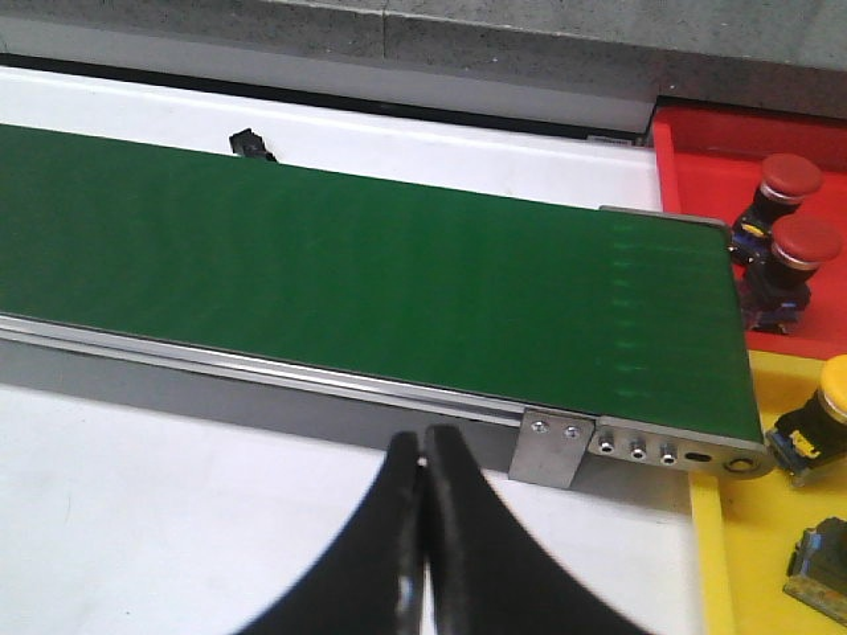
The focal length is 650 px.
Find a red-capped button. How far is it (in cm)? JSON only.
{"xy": [789, 175], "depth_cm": 41.3}
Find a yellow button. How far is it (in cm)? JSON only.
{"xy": [834, 376], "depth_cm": 31.3}
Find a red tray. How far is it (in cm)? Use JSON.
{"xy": [710, 148], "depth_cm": 54.3}
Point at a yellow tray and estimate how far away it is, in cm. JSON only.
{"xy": [751, 523], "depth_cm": 34.0}
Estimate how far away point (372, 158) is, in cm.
54.0
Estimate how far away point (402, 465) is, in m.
0.097
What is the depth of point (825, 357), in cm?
37.7
